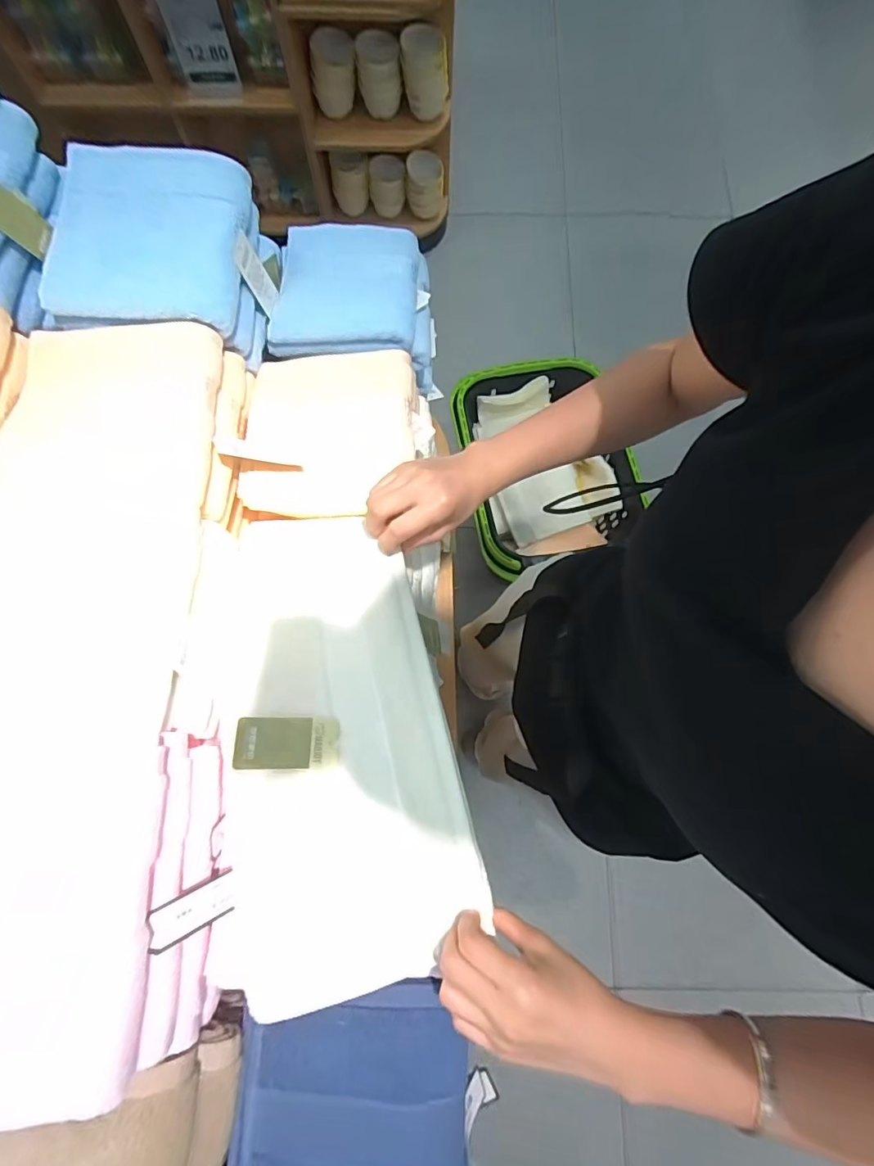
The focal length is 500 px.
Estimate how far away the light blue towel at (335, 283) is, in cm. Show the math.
Edge pixels: (268, 320), (416, 319)
Real span ≈ 16.7 cm
Span in the image = √((416 - 268)² + (320 - 319)²) = 148 px
Distance = focal length · real span / span in the image = 500 · 16.7 / 148 = 56.4 cm
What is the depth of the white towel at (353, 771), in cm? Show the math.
Edge pixels: (347, 519), (353, 999)
Real span ≈ 38.5 cm
Span in the image = √((353 - 347)² + (999 - 519)²) = 480 px
Distance = focal length · real span / span in the image = 500 · 38.5 / 480 = 40.1 cm
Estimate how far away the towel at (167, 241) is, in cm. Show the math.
Edge pixels: (46, 254), (264, 254)
Real span ≈ 22.0 cm
Span in the image = 264 - 46 = 218 px
Distance = focal length · real span / span in the image = 500 · 22.0 / 218 = 50.5 cm
